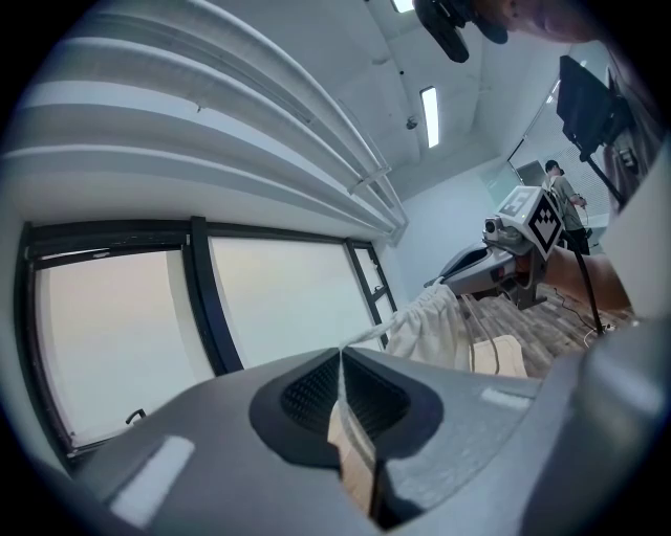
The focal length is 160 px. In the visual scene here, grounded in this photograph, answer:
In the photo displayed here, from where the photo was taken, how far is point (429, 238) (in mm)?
2848

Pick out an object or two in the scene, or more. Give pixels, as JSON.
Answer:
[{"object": "bag", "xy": [440, 331]}]

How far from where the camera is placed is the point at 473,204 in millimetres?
2332

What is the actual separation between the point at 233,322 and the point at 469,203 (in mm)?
3800

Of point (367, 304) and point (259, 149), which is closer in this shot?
point (259, 149)

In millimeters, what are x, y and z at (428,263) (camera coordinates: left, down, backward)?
(-1793, -160, -2885)

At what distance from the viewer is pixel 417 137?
2.15 m

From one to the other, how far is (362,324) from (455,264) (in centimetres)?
158.5

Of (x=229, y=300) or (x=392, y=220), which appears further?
(x=392, y=220)

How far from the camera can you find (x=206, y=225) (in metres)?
0.65

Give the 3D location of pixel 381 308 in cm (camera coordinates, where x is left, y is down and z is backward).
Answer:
(-62.4, 53.3, -219.8)

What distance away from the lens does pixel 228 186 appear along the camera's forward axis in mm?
555

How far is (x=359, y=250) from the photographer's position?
229.1 cm

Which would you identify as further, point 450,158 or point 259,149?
point 450,158

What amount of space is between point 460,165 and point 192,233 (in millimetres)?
4117

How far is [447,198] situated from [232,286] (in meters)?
3.61

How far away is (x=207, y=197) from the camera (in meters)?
0.53

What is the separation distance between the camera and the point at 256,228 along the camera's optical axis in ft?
3.11
